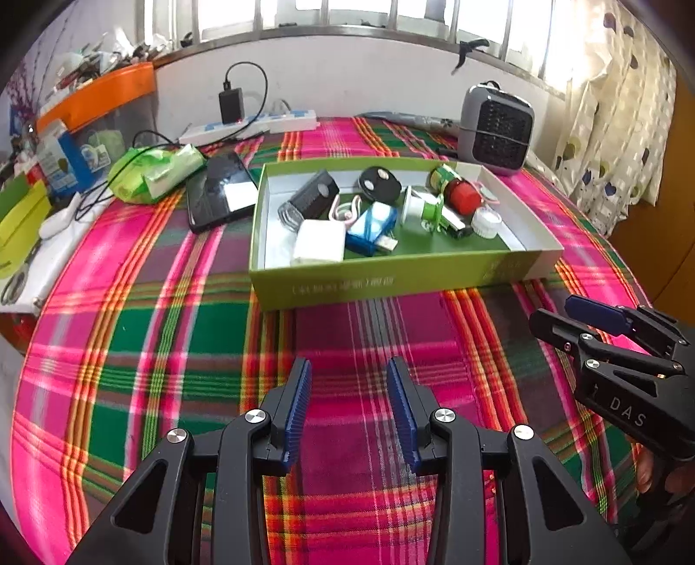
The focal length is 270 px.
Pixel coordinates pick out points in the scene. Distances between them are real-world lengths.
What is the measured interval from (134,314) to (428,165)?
0.29m

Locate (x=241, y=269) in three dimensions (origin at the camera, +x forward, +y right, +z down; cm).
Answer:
(18.0, -7.4, -1.9)

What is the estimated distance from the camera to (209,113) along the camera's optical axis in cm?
43.0

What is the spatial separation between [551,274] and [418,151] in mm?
262

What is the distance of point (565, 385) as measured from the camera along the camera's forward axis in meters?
0.13

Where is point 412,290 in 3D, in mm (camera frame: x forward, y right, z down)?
(166, 41, -3)

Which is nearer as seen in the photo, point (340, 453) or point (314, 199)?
point (340, 453)

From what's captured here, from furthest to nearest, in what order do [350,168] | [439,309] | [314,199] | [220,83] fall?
[220,83] → [350,168] → [314,199] → [439,309]

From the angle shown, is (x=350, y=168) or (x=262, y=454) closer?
(x=262, y=454)

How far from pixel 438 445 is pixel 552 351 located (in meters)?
0.14

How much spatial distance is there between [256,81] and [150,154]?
1.086ft

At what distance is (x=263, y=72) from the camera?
0.38 meters

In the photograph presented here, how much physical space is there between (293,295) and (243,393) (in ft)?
0.20

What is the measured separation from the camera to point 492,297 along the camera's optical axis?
17.5 centimetres

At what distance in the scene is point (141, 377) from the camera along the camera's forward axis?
0.12 meters

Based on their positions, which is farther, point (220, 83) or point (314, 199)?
point (220, 83)

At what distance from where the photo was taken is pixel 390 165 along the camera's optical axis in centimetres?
23.8

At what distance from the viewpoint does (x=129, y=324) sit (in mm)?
144

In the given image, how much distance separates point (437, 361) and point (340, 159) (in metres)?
0.19

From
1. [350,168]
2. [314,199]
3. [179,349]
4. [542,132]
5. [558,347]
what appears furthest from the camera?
[542,132]

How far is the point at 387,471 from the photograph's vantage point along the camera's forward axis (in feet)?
0.34

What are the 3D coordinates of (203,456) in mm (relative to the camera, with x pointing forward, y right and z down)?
(61, -43, 48)

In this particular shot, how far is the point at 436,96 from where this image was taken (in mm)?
446
